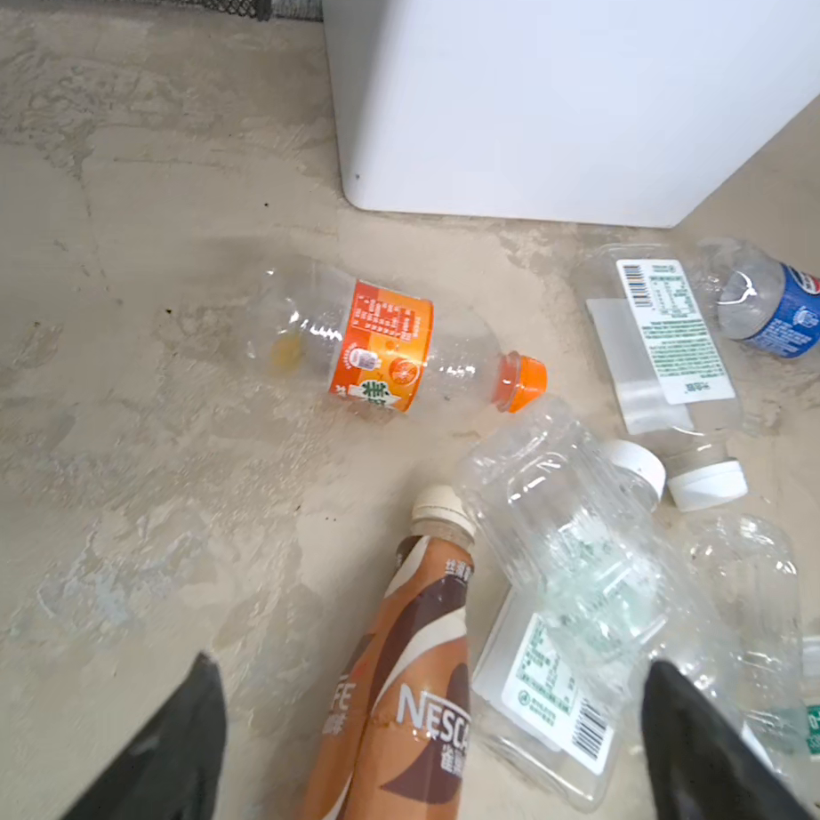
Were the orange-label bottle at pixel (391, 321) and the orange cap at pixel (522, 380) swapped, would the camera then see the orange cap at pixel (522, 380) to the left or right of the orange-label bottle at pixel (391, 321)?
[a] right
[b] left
b

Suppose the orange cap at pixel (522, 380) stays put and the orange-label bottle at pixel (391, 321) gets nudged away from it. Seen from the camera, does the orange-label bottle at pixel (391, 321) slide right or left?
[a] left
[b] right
a

